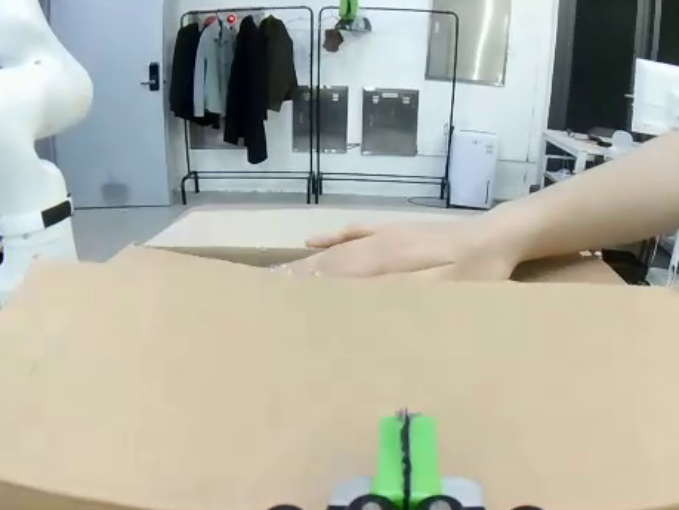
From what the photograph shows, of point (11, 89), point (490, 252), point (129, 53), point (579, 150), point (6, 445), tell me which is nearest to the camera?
point (6, 445)

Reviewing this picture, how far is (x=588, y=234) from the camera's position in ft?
1.15

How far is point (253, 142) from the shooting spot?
364.4cm

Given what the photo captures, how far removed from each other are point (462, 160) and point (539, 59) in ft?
3.31

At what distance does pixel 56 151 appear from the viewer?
141.04 inches

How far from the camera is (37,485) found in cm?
14.3

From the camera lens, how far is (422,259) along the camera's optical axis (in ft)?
1.11

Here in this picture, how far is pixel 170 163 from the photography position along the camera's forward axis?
12.339ft

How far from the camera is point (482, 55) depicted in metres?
3.67

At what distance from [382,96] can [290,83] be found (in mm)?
681

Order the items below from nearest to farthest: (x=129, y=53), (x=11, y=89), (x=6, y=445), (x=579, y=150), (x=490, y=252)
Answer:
(x=6, y=445) → (x=490, y=252) → (x=11, y=89) → (x=579, y=150) → (x=129, y=53)

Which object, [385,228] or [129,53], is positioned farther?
[129,53]

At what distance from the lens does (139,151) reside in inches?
141.36

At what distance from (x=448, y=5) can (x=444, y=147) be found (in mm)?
1070

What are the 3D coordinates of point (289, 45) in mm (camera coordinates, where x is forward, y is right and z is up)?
(3540, -355, 1461)

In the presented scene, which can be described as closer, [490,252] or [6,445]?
[6,445]

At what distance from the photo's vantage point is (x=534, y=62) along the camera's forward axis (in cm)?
366.3

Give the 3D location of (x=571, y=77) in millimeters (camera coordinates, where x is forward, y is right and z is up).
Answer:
(3662, 1729, 1373)

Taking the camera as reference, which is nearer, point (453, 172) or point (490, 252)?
point (490, 252)

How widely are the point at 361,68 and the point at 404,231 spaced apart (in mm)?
3641

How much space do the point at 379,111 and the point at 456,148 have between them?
62.9 cm

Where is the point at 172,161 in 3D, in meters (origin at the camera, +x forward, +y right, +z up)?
(3.813, -1.231, 0.699)

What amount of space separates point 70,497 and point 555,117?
4182mm
